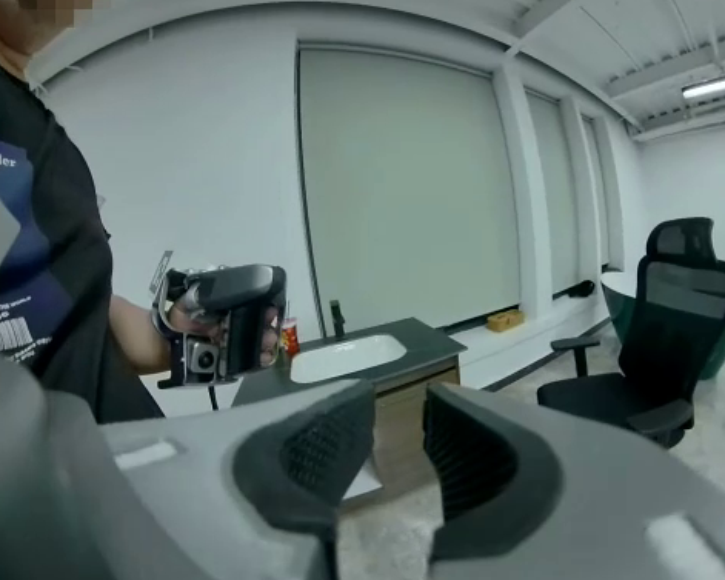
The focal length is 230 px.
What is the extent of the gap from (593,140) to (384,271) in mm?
3028

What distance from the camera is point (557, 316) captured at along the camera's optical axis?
4.777 feet

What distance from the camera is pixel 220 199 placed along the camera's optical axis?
0.999 meters

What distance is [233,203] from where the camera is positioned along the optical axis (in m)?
1.013

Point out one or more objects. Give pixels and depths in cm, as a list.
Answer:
- basin [344,356]: 92.3 cm

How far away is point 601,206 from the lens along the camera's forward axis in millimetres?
1673

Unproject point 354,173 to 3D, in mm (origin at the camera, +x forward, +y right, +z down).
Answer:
(1230, -59, -662)

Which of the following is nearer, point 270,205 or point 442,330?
point 270,205

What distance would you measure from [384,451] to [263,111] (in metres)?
1.590

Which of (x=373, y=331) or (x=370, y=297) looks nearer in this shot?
(x=373, y=331)

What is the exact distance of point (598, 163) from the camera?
5.295 feet

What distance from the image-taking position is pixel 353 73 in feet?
3.684

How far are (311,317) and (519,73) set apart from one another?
2437 millimetres

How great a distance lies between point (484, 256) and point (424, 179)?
67.2 centimetres

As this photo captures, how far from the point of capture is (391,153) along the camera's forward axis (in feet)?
4.081

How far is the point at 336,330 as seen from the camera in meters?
1.052

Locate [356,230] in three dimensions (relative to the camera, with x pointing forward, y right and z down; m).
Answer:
(1.277, -0.039, -0.335)
